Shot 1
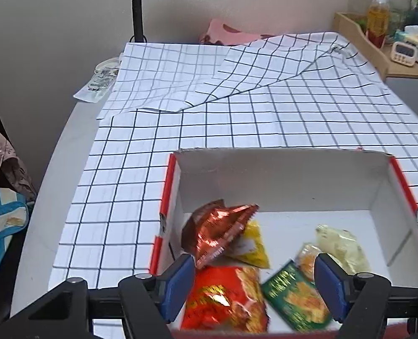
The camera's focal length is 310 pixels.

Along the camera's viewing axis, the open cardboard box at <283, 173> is 38.4 centimeters out.
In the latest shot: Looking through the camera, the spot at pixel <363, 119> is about 59.3 centimeters away.
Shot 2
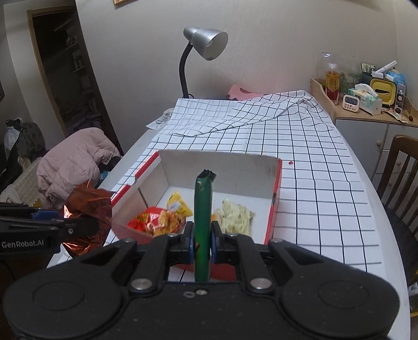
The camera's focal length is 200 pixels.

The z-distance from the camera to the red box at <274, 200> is 29.2 centimeters.
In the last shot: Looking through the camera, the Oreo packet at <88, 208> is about 16.6 centimeters away.
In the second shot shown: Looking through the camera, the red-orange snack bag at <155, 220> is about 34.5 centimeters away.
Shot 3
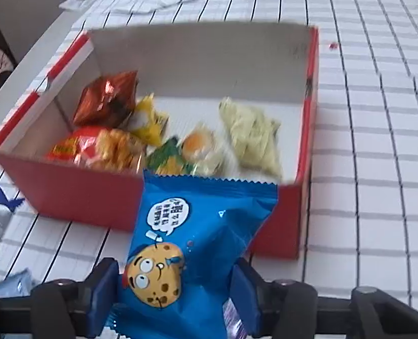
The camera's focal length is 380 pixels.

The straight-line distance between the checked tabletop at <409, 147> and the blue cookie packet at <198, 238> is 33.0 centimeters.
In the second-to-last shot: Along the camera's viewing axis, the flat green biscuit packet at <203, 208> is 11.5 centimeters out.
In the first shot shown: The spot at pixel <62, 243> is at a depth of 40.8 centimeters.
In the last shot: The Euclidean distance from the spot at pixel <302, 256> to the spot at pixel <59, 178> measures 21.7 centimeters.
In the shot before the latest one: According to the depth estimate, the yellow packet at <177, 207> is 41.6 centimeters from the camera.
